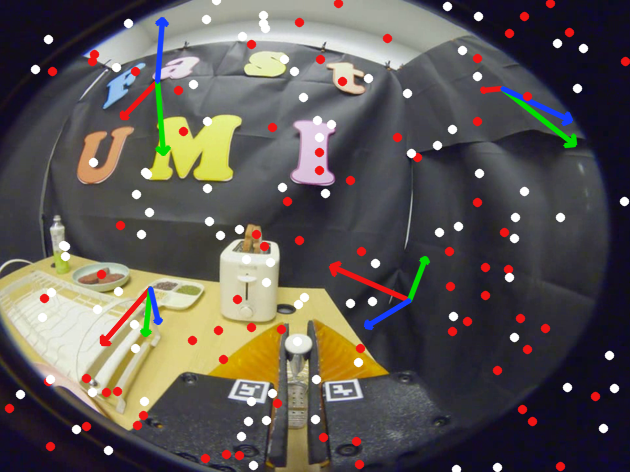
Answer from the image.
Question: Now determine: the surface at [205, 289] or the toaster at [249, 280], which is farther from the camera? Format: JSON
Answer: {"value": "surface at [205, 289]"}

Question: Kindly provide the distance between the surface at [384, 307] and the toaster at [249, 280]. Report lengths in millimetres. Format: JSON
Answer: {"value_mm": 692}

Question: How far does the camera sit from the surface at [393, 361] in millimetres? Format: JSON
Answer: {"value_mm": 708}

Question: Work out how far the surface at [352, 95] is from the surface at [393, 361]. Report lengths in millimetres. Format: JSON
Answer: {"value_mm": 1364}

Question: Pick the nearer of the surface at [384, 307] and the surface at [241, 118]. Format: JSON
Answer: {"value": "surface at [241, 118]"}

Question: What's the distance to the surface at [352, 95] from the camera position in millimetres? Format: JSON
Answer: {"value_mm": 746}

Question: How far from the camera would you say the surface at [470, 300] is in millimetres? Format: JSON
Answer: {"value_mm": 472}

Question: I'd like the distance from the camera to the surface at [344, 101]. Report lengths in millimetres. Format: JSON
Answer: {"value_mm": 740}

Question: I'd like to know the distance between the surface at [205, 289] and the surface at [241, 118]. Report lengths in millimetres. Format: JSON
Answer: {"value_mm": 706}

